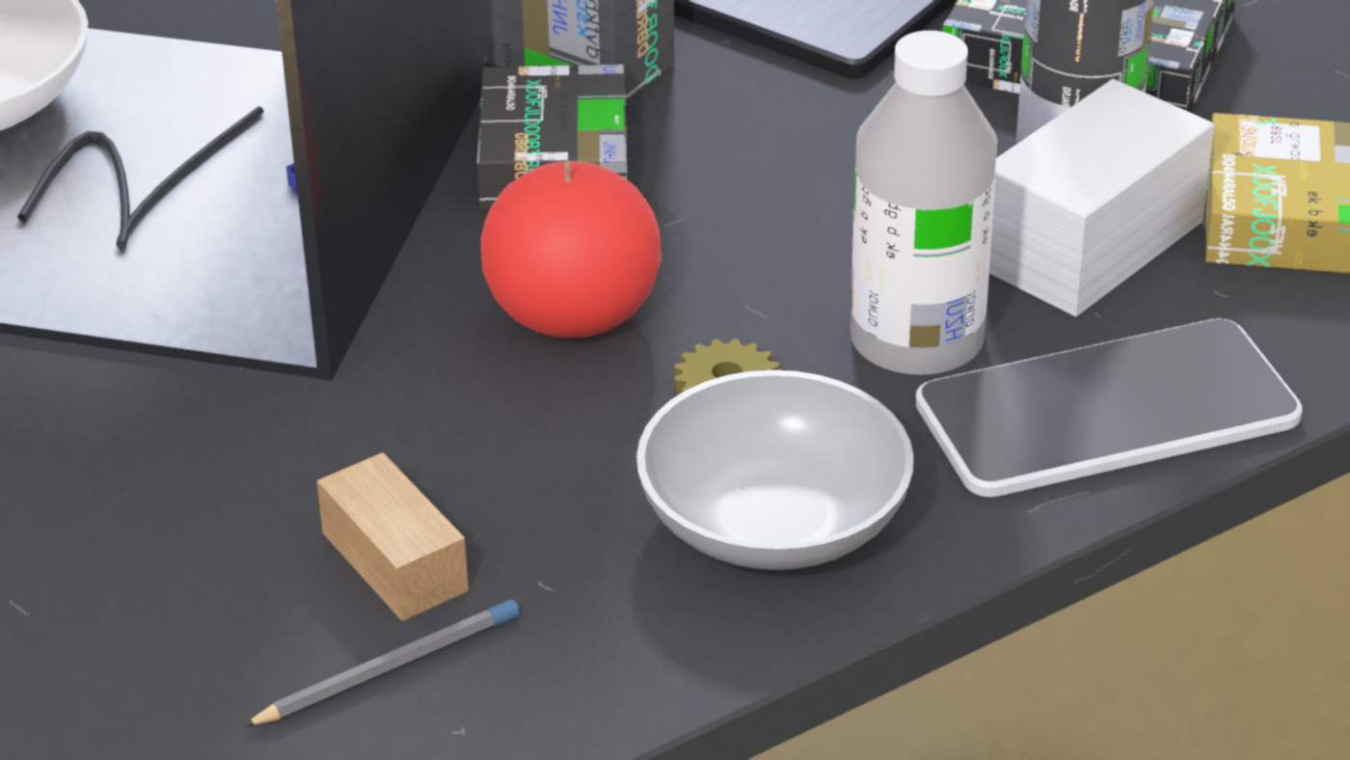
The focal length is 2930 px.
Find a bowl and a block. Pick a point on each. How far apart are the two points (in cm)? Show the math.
Bowl: at (774, 468), depth ≈ 124.4 cm
Block: at (392, 536), depth ≈ 117.6 cm
Gap across the image ≈ 15.7 cm
Depth gap = 124.4 - 117.6 = 6.8 cm
Straight-line distance = √(gap across the image² + depth gap²) = √(15.7² + 6.8²) = 17.1 cm
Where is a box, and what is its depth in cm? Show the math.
Position in the image: (549, 122)
Edge pixels: (480, 138), (625, 135)
Size in the image = √((625 - 480)² + (138 - 135)²) = 145 px
Actual size ≈ 7.0 cm
Depth = focal length × actual size / size in the image = 2930 × 7.0 / 145 = 141.4 cm
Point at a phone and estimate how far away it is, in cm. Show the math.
Position in the image: (1106, 407)
Edge pixels: (939, 443), (1274, 369)
Size in the image = √((1274 - 939)² + (443 - 369)²) = 343 px
Actual size ≈ 15.7 cm
Depth = focal length × actual size / size in the image = 2930 × 15.7 / 343 = 134.1 cm
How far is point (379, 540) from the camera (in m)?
1.17
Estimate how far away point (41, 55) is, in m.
1.49
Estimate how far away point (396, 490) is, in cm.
119.8
